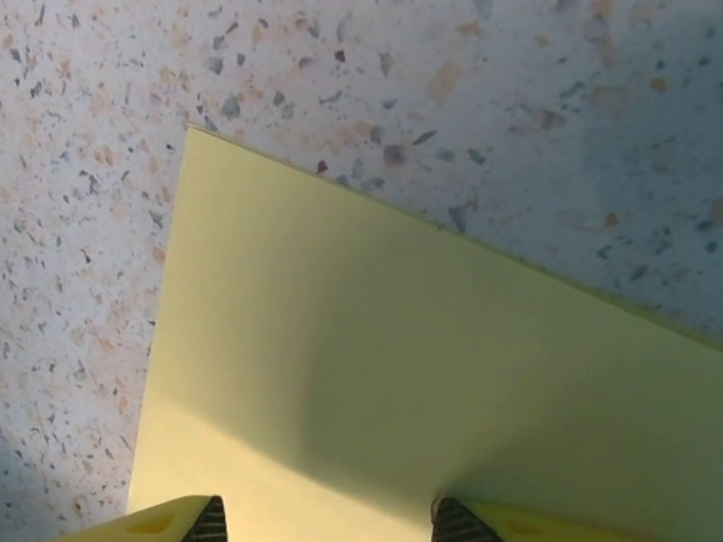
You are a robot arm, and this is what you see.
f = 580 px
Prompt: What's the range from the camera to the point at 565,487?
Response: 8.0 cm

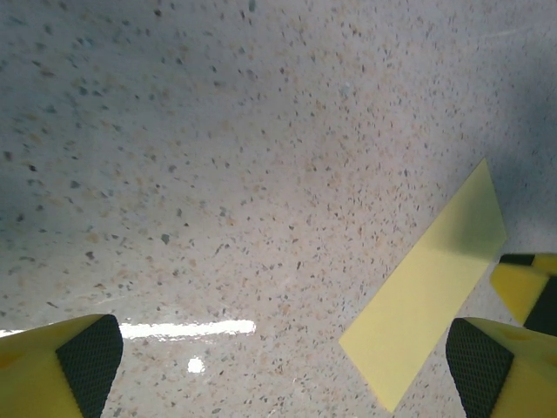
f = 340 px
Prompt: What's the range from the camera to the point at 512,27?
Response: 26.5 cm

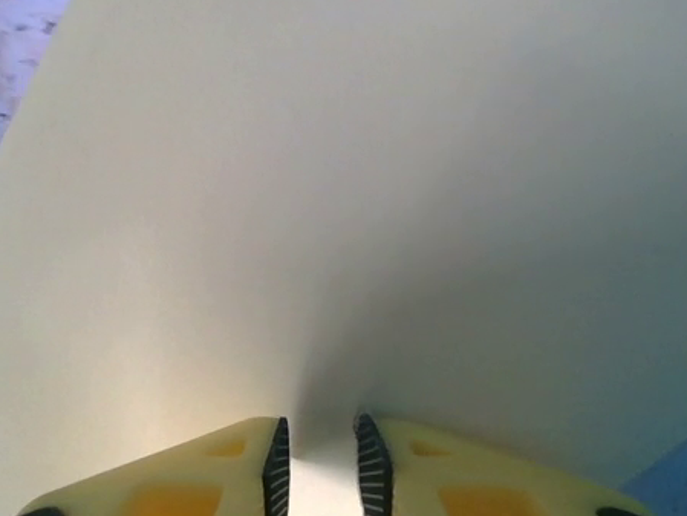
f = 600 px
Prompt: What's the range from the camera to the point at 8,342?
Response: 12.4 cm

